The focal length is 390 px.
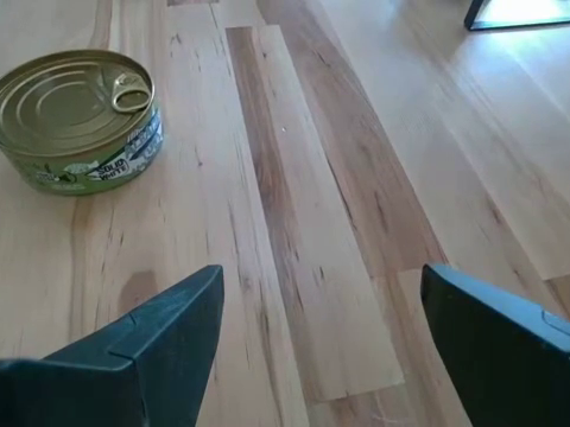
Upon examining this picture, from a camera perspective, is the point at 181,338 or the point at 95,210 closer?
the point at 181,338

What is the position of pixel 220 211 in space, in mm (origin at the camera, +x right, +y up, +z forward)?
(-34, 1, 206)

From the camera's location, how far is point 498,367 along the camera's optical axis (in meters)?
0.072

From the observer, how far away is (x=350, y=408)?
0.155 metres

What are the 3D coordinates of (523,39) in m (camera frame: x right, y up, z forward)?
(0.201, 0.147, 0.319)

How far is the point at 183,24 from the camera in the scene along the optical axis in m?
0.308

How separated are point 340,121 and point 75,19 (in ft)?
0.753

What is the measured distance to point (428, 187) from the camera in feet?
0.729

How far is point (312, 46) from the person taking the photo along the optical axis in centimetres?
29.8

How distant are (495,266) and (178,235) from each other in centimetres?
16.3

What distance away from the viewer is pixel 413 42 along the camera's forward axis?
30.9cm

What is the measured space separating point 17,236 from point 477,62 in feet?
1.082

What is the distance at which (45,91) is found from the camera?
207 millimetres

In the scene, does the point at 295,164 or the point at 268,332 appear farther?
the point at 295,164

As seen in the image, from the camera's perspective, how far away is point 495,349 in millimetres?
73

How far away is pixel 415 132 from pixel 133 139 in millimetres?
170

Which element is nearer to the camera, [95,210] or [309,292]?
[309,292]
